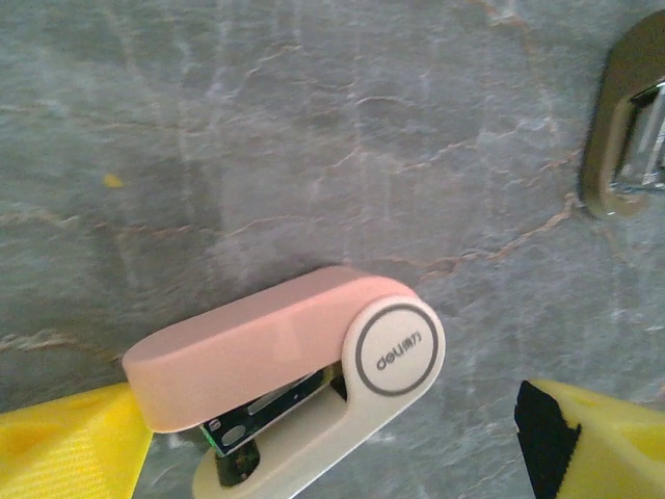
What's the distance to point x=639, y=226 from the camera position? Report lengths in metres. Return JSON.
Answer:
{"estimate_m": 0.161}
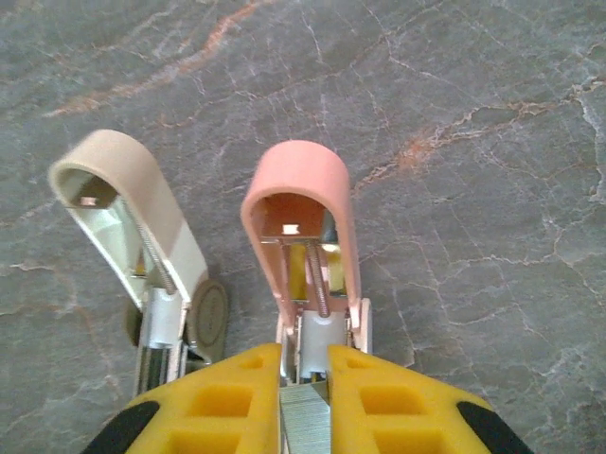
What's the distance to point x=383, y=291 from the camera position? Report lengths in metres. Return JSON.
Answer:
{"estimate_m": 0.131}
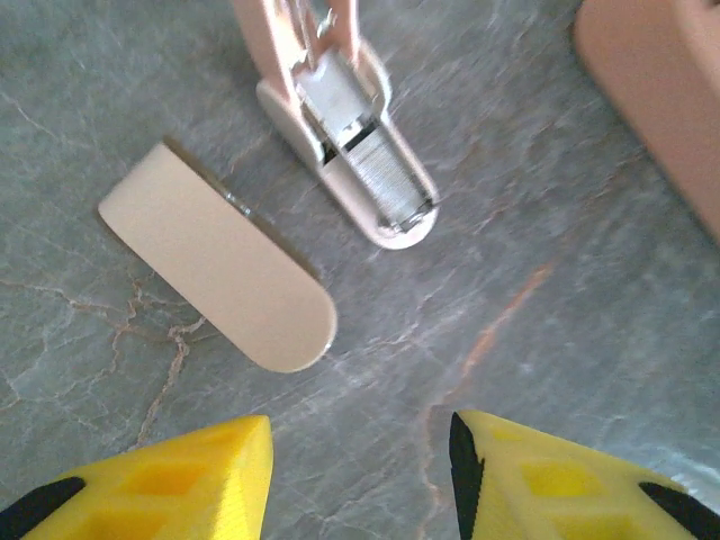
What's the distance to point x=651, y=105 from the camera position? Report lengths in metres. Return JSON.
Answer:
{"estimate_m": 0.148}
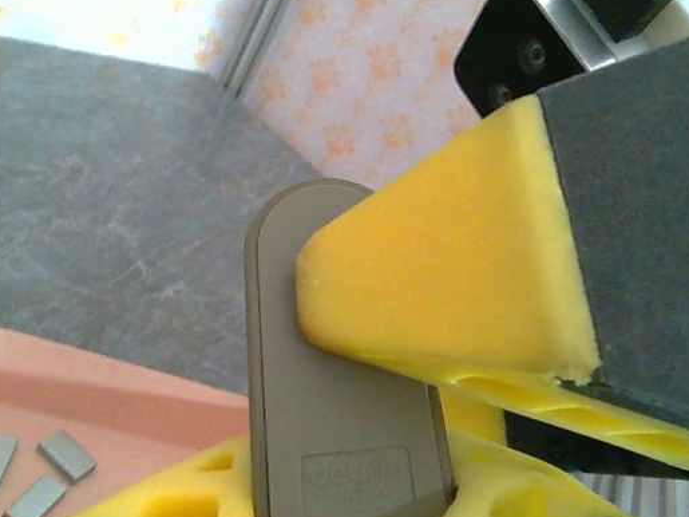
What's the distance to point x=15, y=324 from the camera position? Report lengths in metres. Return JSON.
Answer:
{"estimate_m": 0.293}
